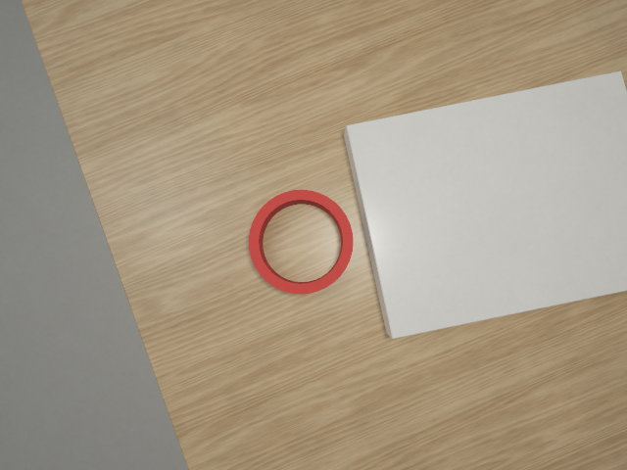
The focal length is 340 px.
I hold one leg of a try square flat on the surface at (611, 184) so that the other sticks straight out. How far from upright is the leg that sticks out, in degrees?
0
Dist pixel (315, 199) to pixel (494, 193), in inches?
6.3
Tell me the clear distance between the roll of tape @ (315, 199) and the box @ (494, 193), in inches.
0.6
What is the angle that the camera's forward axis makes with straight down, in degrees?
4
